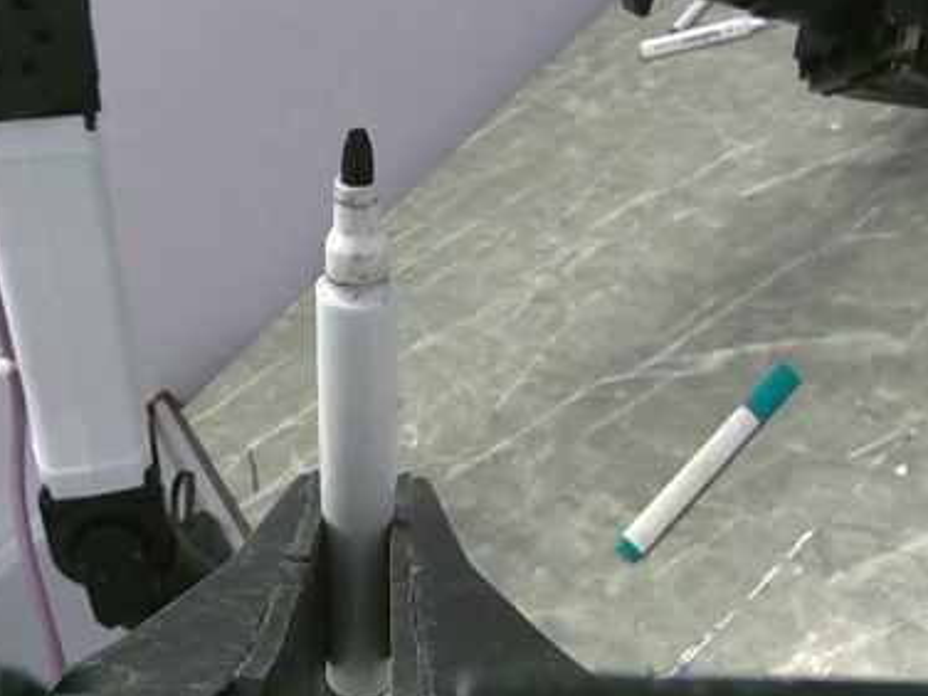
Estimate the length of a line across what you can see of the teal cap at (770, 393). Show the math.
Actual span ~ 2.9 cm
Edge pixels: (751, 413), (793, 371)
Apparent span = sqrt((793 - 751)**2 + (413 - 371)**2) = 59 px
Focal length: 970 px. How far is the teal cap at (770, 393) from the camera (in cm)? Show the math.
Distance from the camera = focal length * actual span / apparent span = 970 * 2.9 / 59 = 47.7 cm
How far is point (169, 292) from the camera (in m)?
0.81
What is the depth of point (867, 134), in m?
0.55
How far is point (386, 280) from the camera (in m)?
0.11
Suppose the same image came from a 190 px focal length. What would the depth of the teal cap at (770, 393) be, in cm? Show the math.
Distance from the camera = focal length * actual span / apparent span = 190 * 2.9 / 59 = 9.3 cm
